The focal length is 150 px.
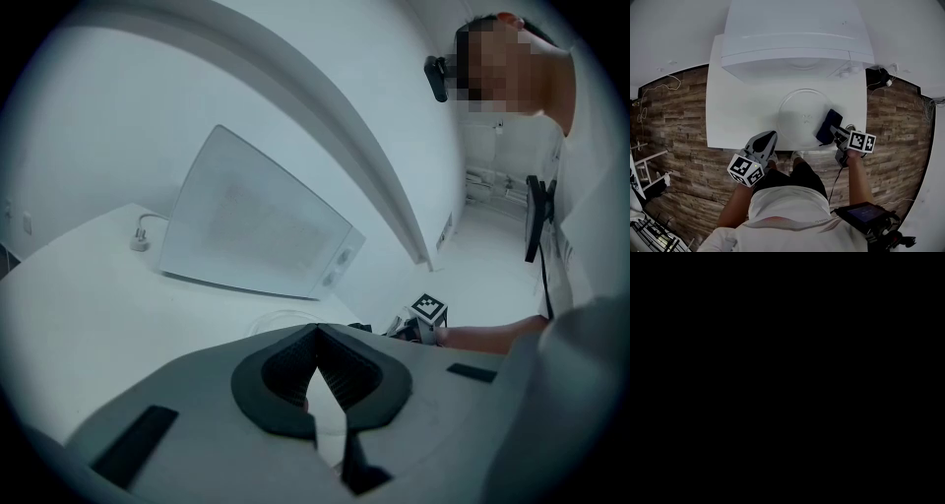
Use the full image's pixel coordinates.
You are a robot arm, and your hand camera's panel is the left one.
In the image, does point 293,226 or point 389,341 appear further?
point 293,226

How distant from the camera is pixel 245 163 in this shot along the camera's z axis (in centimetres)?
19.3

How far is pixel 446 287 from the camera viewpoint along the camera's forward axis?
2.01 m

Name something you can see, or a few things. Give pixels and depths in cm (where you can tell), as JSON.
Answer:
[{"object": "white plug", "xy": [141, 237]}, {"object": "microwave", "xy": [257, 231], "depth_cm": 25.6}]

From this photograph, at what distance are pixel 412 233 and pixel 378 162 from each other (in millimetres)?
1002

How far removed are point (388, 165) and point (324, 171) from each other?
0.37 metres

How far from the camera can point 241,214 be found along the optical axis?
0.741 ft

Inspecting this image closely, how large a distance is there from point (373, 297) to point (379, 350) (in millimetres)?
1736

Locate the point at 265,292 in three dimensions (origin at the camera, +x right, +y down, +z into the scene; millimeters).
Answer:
(-117, 92, 325)

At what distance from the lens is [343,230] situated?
377 mm

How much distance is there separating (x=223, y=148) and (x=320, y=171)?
60.4 centimetres

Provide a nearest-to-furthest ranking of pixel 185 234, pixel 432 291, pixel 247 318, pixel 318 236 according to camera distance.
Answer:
pixel 185 234
pixel 247 318
pixel 318 236
pixel 432 291

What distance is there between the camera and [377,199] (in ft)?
3.24

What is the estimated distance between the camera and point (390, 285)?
1760 millimetres

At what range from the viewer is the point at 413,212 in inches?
40.45

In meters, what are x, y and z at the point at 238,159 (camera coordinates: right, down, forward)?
(-0.115, -0.137, 0.183)

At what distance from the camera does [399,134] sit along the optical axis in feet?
2.10

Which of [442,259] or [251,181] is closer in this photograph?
[251,181]
